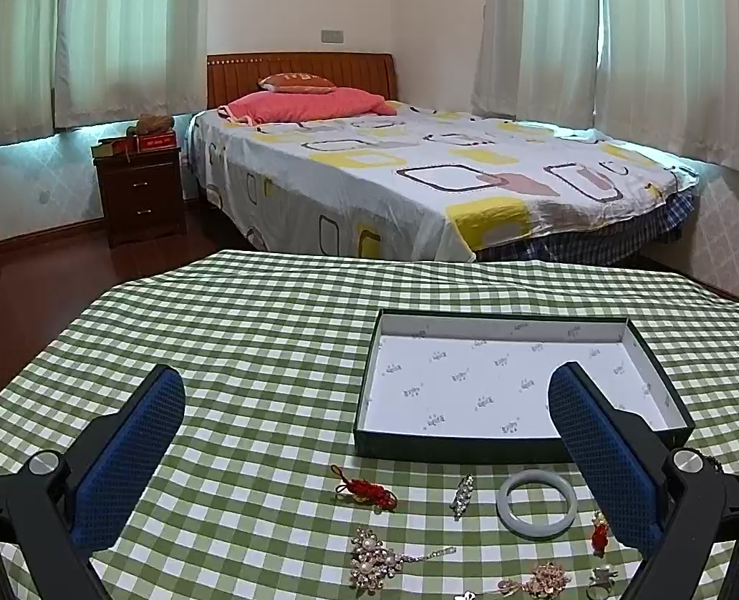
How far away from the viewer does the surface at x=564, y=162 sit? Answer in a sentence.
That's 1.29 m.
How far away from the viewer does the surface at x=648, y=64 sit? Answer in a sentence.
That's 1.38 m.
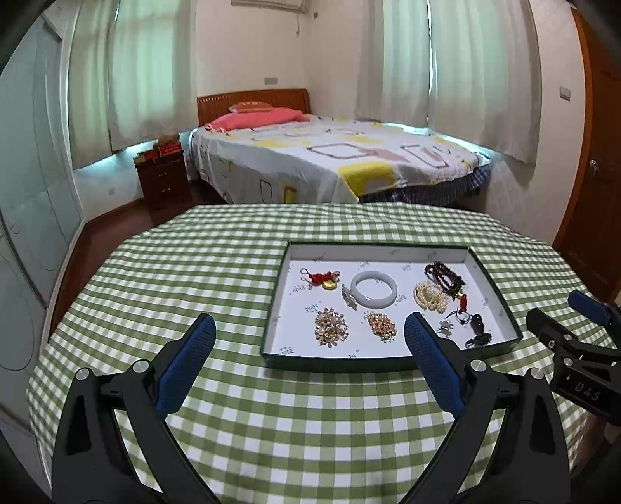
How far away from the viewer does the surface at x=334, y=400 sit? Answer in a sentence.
That's 0.21 m.
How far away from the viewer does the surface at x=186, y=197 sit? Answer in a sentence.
That's 1.96 m.
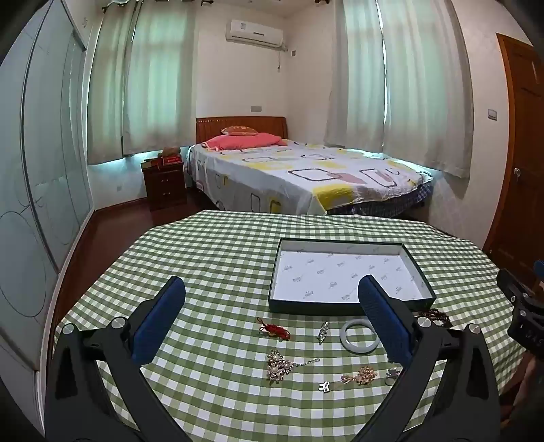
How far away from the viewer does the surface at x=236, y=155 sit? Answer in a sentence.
That's 1.68 m.
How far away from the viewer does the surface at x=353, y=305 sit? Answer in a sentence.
That's 0.31 m.
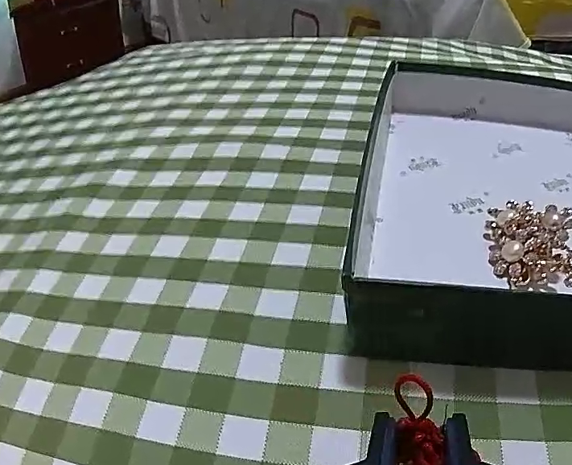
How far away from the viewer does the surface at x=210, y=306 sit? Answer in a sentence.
That's 0.19 m.
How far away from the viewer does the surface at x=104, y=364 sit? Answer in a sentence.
That's 0.17 m.
